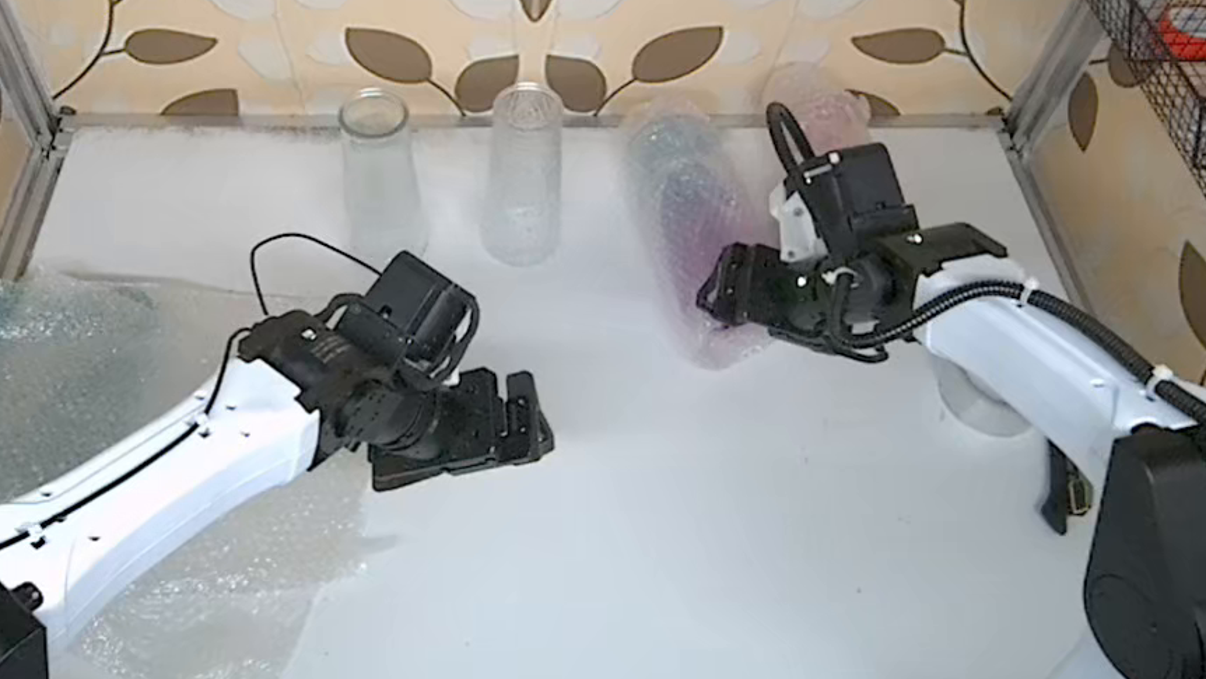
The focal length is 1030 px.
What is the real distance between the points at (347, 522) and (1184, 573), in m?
0.619
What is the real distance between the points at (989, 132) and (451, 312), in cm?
86.3
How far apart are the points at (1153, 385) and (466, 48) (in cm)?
81.3
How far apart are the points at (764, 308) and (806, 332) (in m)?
0.043
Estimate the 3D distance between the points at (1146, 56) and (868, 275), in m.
0.366
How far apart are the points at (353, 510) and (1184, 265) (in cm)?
83.7
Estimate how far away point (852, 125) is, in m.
1.122
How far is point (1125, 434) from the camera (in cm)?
49.6
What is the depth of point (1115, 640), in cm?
50.6
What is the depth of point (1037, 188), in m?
1.225
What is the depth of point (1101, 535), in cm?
49.8
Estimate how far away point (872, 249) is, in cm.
67.6
